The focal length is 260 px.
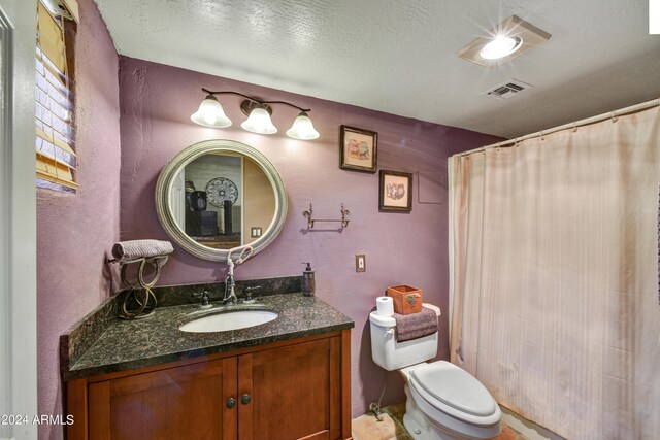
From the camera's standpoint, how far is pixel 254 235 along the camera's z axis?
1.46m

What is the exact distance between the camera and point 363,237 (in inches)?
69.3

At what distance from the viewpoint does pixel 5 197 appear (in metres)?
0.42

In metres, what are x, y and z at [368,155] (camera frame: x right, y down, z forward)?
(0.27, -0.45, 1.77)

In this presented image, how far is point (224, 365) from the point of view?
0.91 meters

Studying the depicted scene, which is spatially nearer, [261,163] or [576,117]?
[261,163]

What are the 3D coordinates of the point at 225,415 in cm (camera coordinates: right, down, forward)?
(-37, 70, 91)

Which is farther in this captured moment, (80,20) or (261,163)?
(261,163)

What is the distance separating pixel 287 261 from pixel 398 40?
4.05 feet

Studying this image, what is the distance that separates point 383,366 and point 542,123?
84.8 inches

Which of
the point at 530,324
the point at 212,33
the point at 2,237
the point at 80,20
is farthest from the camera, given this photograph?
the point at 530,324

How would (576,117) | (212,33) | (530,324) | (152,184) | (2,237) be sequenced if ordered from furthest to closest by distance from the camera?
(576,117), (530,324), (152,184), (212,33), (2,237)

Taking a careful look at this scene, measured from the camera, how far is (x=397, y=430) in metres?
1.62

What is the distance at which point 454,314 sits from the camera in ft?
6.63

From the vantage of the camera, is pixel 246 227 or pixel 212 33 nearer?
pixel 212 33

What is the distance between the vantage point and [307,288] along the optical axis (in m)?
1.48

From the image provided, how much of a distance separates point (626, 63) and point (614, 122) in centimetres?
30

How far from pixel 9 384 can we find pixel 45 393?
343mm

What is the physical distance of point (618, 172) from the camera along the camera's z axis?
1.24 meters

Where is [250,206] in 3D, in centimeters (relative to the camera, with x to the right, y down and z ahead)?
(-46, -8, 146)

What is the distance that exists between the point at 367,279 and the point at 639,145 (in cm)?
151

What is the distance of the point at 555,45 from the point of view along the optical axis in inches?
44.3

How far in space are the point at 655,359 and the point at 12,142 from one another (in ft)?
7.32
